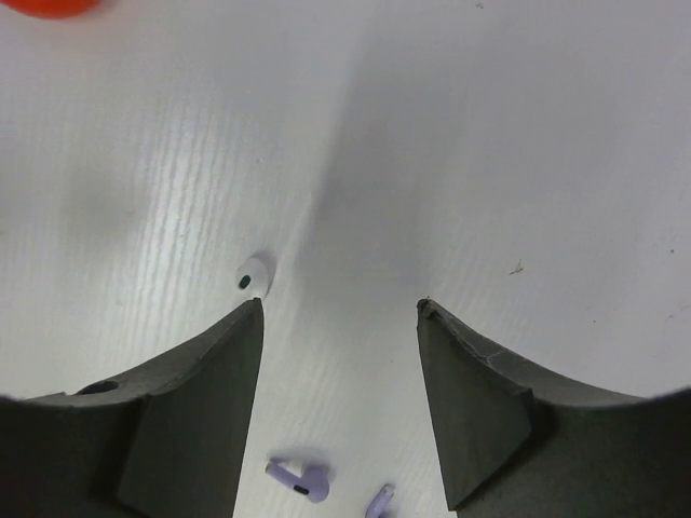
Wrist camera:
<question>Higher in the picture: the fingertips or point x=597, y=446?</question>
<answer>the fingertips</answer>
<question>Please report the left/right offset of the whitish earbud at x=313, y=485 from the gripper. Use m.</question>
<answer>0.014 metres left</answer>
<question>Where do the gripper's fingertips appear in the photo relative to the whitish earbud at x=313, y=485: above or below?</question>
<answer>above</answer>
